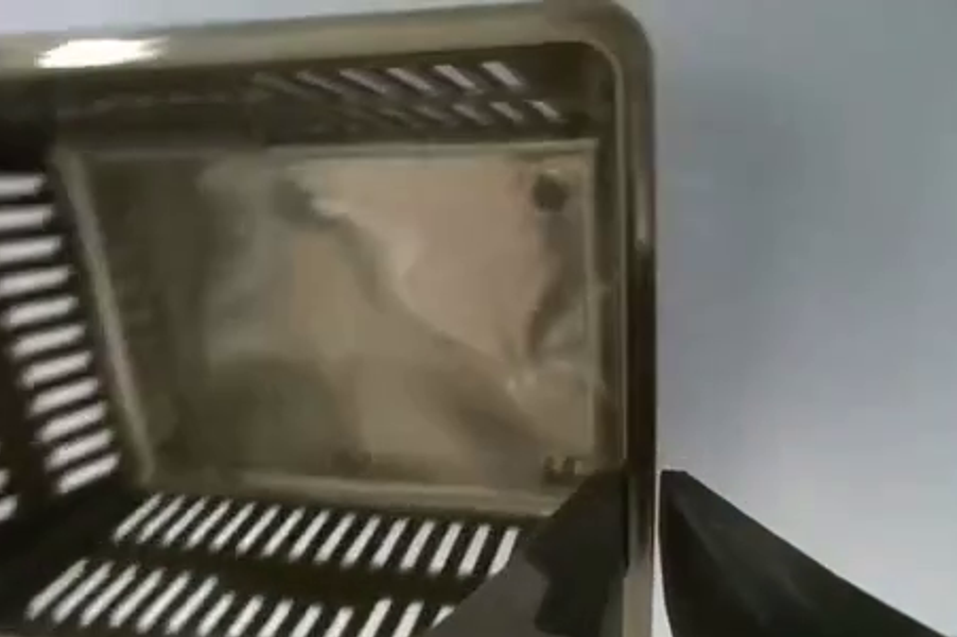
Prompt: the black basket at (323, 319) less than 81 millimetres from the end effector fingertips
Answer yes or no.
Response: No.

